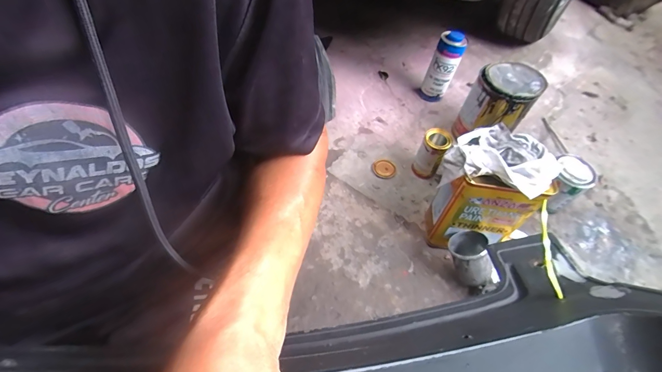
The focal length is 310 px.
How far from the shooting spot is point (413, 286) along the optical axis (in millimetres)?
716

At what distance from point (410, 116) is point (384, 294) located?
58.1cm

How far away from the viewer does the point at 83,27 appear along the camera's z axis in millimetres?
148

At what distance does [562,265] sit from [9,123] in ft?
1.399

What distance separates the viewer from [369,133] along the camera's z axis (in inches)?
38.72

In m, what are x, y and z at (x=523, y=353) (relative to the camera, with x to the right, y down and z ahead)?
(0.131, 0.114, 0.215)

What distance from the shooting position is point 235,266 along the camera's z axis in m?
0.209

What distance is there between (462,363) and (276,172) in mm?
209

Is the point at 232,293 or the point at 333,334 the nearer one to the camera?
the point at 232,293

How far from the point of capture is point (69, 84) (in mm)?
161

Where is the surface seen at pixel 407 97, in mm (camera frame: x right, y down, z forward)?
(263, -304, 1082)

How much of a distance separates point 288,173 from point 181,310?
0.177 metres

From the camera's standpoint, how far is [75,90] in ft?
0.540

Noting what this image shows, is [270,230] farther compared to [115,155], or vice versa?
[270,230]

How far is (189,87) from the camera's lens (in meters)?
0.187

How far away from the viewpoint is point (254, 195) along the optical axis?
0.924ft

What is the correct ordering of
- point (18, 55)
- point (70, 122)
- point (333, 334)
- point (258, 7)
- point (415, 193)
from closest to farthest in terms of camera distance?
point (18, 55)
point (70, 122)
point (258, 7)
point (333, 334)
point (415, 193)

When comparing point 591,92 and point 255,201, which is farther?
point 591,92

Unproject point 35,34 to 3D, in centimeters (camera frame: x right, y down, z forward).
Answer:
(-13.2, -6.8, 14.1)

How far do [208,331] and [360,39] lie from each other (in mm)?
1370

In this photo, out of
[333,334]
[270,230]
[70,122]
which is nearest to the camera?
[70,122]

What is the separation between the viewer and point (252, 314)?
18.8 centimetres

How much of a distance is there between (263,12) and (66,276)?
23.2 centimetres
